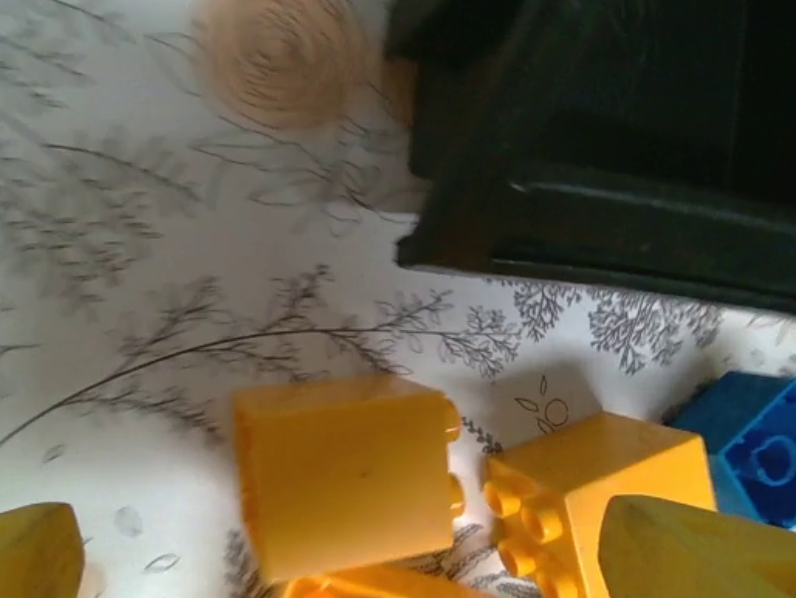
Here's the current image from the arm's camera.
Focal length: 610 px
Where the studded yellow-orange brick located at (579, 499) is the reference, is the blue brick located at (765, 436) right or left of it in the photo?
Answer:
Right.
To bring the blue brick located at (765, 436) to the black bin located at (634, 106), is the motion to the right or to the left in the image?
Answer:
Left.
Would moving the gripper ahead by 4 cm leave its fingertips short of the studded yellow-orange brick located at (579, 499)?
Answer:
No.
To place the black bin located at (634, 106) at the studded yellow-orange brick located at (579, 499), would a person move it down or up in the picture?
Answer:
Down.
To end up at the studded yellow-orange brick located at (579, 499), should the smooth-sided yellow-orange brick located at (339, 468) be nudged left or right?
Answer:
Right.
